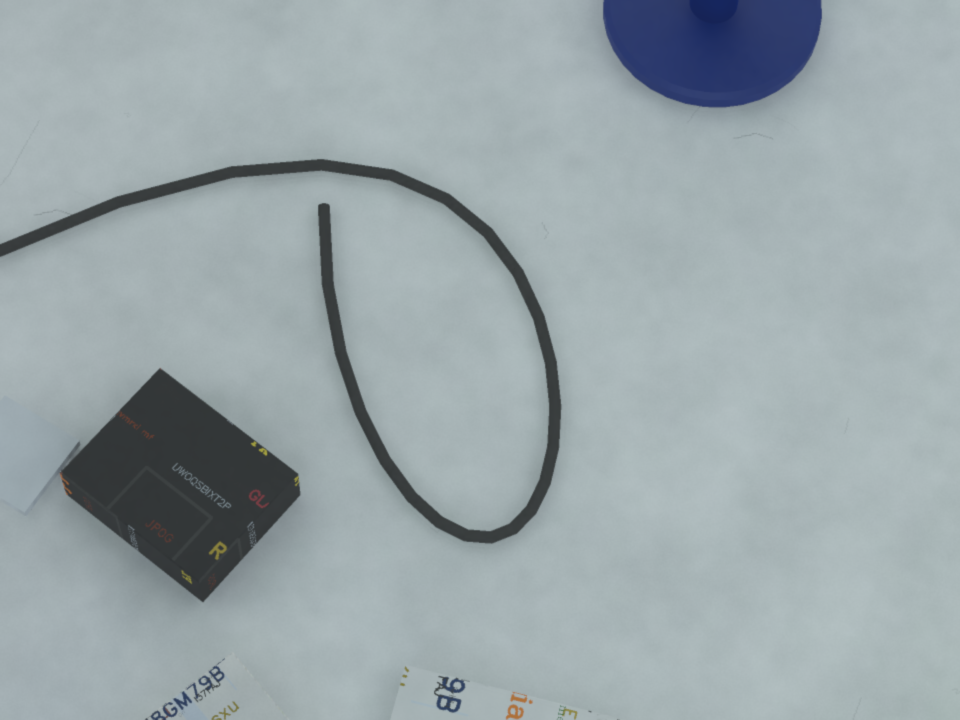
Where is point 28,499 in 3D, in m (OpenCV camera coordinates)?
(-0.230, 0.071, 1.386)

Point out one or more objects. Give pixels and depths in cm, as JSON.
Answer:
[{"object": "box", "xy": [181, 484], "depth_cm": 136.5}]

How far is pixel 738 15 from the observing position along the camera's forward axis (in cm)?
150.9

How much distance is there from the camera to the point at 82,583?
4.505ft

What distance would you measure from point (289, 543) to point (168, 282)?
164 millimetres

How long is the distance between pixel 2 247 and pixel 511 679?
1.180ft

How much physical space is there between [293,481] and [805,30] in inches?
15.41

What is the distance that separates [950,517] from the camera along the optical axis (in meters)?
1.398

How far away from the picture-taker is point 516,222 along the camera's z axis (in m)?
1.466

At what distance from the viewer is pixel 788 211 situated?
4.832 feet

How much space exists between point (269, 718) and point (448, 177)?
329 mm

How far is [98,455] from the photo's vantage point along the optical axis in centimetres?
137.1

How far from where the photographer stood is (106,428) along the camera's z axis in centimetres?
137.7

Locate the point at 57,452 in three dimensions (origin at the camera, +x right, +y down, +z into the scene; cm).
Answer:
(-21.7, 4.8, 139.7)

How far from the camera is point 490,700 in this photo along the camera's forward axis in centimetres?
133.6

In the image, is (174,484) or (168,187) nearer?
(174,484)

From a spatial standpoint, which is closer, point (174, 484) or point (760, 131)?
point (174, 484)
